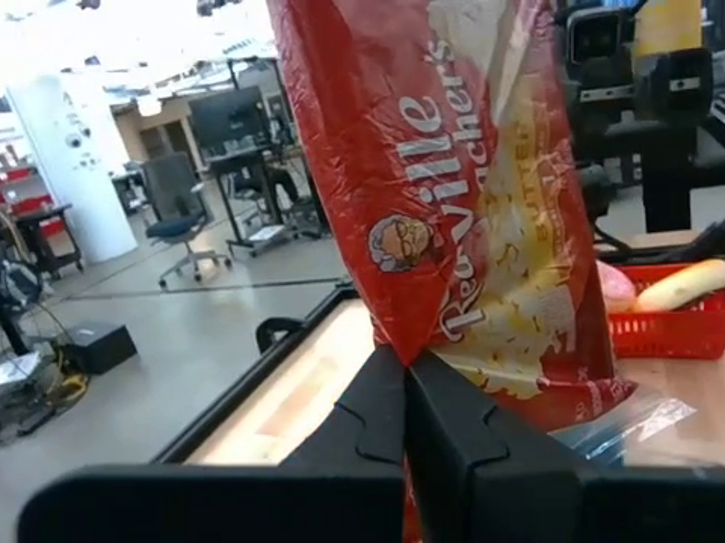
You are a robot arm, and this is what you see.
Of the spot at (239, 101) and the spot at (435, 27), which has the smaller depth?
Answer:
The spot at (435, 27) is closer.
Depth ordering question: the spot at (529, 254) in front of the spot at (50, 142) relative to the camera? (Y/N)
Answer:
Y.
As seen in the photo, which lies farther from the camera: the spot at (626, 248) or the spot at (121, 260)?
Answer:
It would be the spot at (121, 260).
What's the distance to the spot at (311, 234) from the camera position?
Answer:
Somewhere near 15.4 ft.
